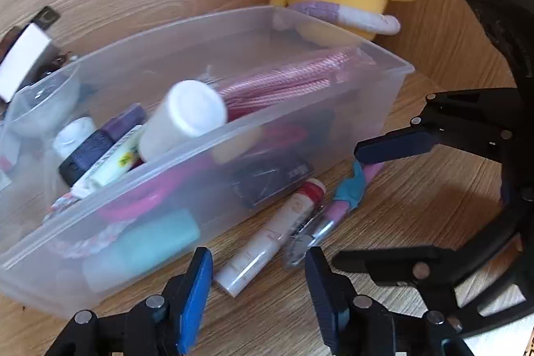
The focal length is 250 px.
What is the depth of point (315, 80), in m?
0.118
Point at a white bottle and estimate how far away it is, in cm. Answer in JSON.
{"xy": [249, 261], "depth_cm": 12.5}
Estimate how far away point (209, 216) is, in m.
0.121
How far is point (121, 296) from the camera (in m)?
0.118
